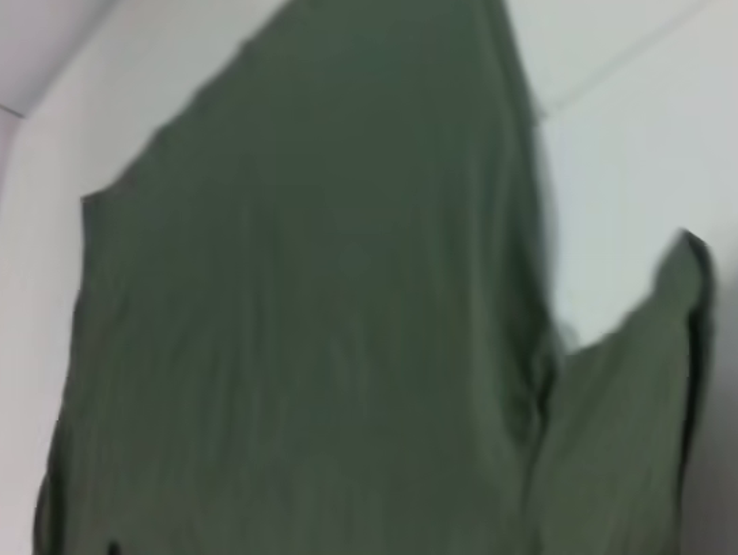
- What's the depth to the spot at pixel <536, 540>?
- That's 33 cm.
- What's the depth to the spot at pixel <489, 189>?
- That's 42 cm.
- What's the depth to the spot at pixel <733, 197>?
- That's 31 cm.
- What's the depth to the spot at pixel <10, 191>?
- That's 115 cm.
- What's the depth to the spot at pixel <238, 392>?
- That's 54 cm.
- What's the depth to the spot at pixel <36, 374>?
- That's 84 cm.
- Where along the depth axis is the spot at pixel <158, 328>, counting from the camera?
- Roughly 66 cm from the viewpoint.
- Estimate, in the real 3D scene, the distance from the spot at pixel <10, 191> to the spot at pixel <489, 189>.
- About 92 cm.
